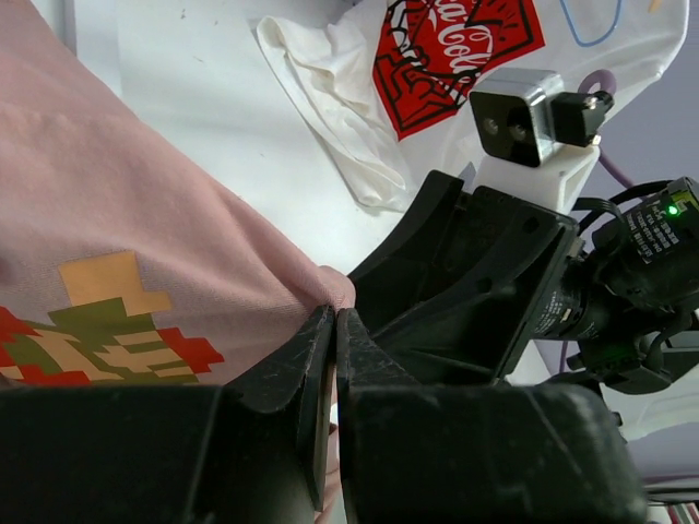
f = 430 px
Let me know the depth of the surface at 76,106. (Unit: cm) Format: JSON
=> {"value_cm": 15.1}
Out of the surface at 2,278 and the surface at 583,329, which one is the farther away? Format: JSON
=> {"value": "surface at 583,329"}
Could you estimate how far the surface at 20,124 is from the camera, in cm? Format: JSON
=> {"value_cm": 14.9}
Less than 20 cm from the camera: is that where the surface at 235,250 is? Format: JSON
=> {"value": true}
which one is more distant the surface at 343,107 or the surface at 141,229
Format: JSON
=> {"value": "surface at 343,107"}
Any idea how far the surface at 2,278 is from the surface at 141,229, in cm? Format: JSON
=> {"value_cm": 5.0}
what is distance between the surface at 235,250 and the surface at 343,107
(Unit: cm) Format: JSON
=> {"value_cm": 48.4}
